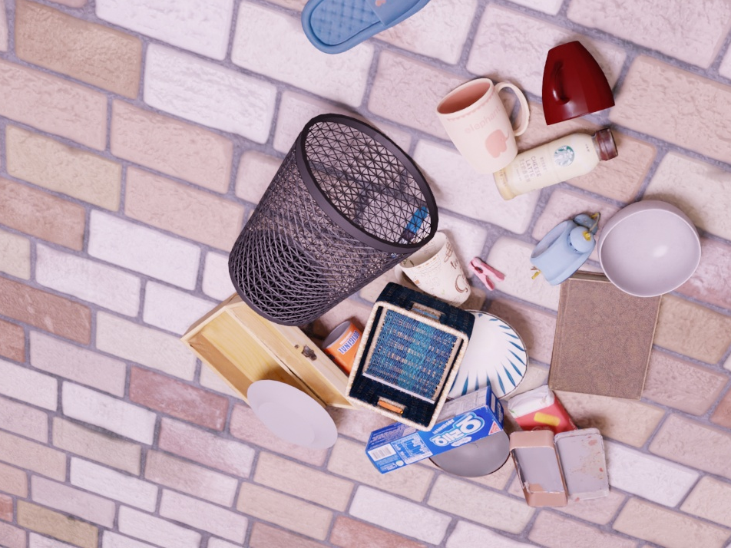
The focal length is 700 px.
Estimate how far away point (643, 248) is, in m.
0.938
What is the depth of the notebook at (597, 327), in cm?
107.6
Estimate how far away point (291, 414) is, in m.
1.177
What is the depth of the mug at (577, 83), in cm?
86.6
